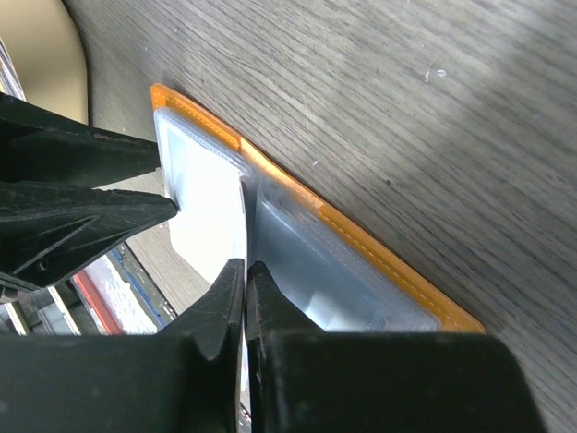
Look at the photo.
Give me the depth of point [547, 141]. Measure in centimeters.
~7.6 cm

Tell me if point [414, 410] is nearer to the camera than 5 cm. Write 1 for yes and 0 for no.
1

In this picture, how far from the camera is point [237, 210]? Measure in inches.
~6.3 in

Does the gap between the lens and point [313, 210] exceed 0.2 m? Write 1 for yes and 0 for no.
0

